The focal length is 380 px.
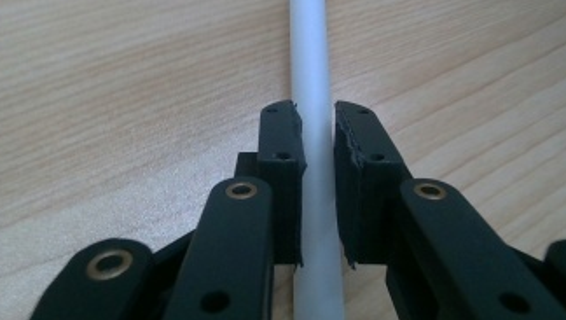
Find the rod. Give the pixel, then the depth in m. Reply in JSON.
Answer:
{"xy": [308, 18], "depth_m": 0.120}

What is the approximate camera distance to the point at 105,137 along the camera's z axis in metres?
0.114

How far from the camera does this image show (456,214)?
0.222 ft

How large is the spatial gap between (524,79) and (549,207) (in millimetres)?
48

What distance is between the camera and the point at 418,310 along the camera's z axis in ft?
0.226

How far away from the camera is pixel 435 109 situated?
0.422 ft

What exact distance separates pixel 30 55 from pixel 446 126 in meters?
0.139

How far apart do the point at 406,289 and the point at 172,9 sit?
11.7 cm

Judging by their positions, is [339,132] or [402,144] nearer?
[339,132]

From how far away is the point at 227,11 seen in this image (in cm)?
13.5

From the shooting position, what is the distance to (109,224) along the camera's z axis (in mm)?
106

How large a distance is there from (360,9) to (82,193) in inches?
4.47

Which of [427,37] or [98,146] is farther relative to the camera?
[427,37]

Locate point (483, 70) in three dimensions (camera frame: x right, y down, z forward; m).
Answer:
(0.074, -0.033, 0.136)

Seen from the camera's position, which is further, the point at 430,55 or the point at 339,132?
the point at 430,55

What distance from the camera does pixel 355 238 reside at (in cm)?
8.4

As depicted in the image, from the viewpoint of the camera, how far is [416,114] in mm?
127

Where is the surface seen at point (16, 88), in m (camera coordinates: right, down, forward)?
(-0.083, -0.022, 0.117)
